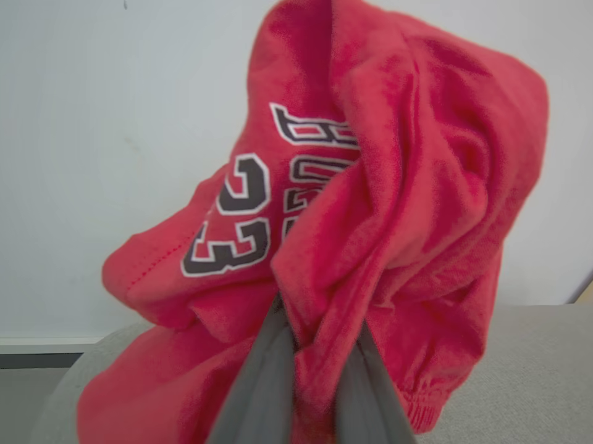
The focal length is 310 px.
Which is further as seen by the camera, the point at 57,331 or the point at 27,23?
the point at 57,331

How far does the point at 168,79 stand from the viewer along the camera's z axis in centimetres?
38.8

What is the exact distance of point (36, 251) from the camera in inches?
17.56

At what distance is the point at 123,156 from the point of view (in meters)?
0.416

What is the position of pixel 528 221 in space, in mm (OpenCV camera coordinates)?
(526, -4, 641)

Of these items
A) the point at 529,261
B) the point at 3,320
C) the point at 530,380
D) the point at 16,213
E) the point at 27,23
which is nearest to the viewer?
the point at 530,380

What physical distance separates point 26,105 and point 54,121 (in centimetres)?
3.0

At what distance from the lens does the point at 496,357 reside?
0.301 metres

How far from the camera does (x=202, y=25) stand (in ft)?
1.216

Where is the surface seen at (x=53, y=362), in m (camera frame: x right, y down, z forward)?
(-0.432, 0.250, 0.533)

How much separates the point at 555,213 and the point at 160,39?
83.8cm

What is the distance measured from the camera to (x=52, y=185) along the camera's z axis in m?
0.412

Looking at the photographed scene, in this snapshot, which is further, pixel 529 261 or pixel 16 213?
pixel 529 261

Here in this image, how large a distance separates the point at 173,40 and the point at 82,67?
0.352 feet

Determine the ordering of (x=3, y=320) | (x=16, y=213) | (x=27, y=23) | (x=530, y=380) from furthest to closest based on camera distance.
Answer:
(x=3, y=320)
(x=16, y=213)
(x=27, y=23)
(x=530, y=380)

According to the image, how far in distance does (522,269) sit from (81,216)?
3.092ft

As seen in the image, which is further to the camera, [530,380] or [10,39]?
[10,39]

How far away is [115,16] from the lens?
1.150 feet

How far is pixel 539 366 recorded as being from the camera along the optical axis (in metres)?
0.300

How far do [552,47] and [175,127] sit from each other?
1.988 feet

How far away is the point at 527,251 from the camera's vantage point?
0.698 meters

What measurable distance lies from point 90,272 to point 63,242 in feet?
0.193

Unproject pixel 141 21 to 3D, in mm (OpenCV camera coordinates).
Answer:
(-172, -222, 358)
